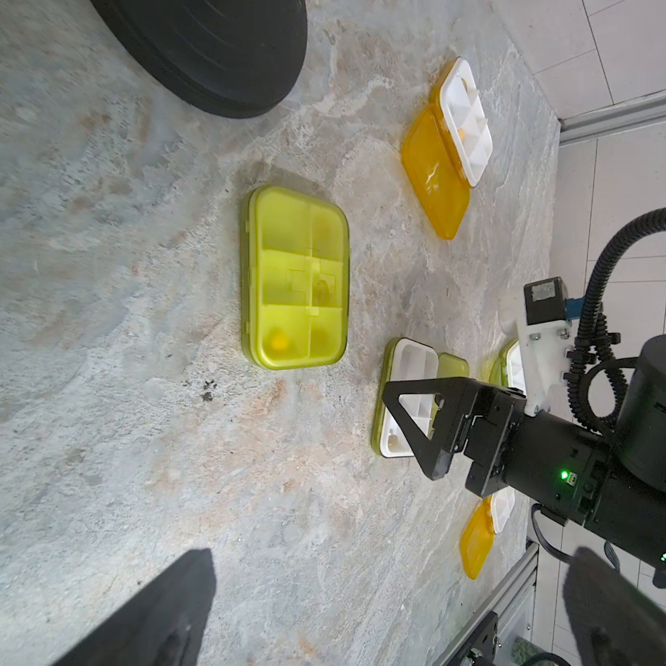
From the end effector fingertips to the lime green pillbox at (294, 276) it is 15 centimeters.
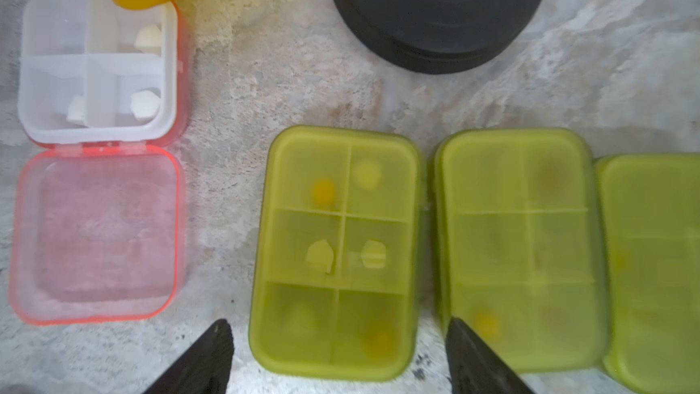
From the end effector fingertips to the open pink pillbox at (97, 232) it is 13 centimeters.
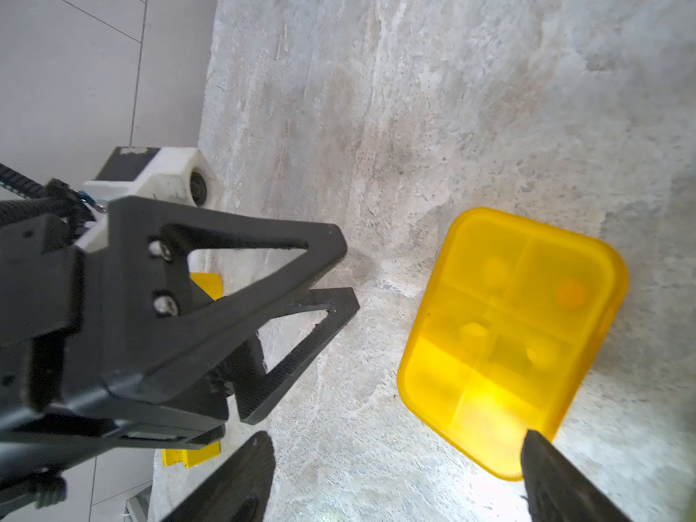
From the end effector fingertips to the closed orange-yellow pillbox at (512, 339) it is 6 centimeters.
